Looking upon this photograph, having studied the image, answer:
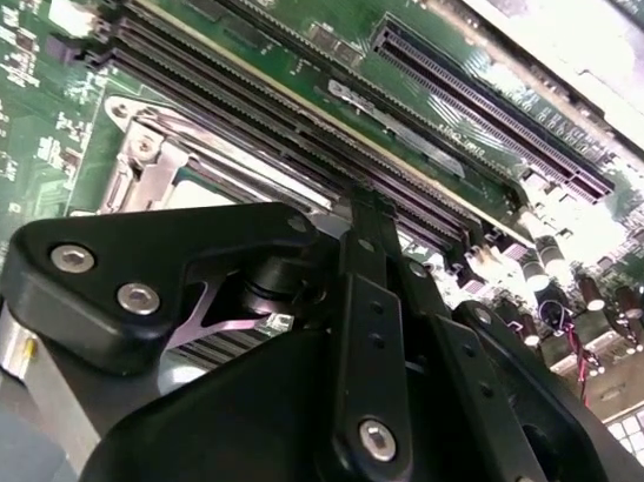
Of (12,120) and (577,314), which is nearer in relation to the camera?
(12,120)

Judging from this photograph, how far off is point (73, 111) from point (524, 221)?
0.153 meters

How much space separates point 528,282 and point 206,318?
0.415 ft

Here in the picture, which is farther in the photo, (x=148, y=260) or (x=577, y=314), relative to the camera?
(x=577, y=314)

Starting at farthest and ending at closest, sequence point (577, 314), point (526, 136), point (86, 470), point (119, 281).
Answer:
point (577, 314), point (526, 136), point (119, 281), point (86, 470)

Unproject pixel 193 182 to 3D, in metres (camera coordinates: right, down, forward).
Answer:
(-0.045, -0.020, 0.163)

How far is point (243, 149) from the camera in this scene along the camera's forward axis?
0.523 ft

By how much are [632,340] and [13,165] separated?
0.247m

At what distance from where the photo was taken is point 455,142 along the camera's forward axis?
0.151m

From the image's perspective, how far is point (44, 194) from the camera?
0.597 ft

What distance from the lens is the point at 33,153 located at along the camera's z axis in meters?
0.171

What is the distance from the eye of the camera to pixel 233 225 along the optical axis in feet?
0.333

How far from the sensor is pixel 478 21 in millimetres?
66

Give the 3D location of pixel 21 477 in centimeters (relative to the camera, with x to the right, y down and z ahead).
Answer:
(-11.4, 9.0, 17.7)

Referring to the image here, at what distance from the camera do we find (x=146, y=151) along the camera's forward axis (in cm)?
15.8

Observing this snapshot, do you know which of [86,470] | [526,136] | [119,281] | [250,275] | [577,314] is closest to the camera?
[86,470]

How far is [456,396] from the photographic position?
79 mm

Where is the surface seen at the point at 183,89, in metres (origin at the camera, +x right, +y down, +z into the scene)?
(-0.043, -0.047, 0.145)

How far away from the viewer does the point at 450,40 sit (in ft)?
0.433

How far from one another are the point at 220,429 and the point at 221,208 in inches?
2.17

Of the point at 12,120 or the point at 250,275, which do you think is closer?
the point at 250,275

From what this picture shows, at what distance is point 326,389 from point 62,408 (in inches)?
1.52

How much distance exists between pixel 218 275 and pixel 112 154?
0.096 m
